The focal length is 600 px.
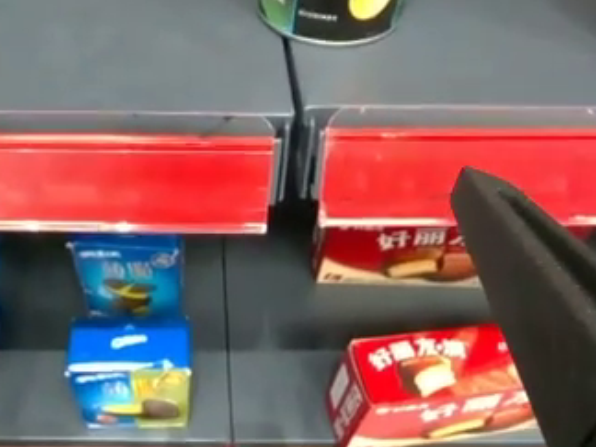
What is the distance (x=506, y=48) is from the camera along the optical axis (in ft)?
0.908

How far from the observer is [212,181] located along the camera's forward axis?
0.236 meters

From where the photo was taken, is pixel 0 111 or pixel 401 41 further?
pixel 401 41

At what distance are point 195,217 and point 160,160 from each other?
29mm

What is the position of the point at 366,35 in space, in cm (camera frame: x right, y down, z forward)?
(2.9, -8.1, 26.5)

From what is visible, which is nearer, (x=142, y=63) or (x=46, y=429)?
(x=142, y=63)

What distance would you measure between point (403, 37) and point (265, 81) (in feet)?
0.227

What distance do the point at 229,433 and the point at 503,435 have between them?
10.14 inches

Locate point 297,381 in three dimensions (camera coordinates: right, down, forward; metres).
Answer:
(-0.003, 0.160, 0.626)

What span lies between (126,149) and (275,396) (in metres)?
0.441

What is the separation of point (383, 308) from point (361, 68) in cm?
46.2

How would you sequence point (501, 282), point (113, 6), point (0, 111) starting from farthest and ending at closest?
point (113, 6)
point (0, 111)
point (501, 282)

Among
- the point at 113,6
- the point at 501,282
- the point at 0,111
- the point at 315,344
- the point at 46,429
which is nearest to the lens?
the point at 501,282

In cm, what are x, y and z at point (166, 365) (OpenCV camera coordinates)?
(-10.3, 11.1, 46.6)

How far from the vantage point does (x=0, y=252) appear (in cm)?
63.6

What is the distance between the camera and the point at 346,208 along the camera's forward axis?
0.253 m

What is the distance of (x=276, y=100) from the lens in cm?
24.1

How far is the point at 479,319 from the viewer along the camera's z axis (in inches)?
27.42

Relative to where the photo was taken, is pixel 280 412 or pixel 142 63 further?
pixel 280 412

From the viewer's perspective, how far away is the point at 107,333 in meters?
0.464

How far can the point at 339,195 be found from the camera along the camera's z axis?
0.250m

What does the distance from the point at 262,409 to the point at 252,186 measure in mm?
415

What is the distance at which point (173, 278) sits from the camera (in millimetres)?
569
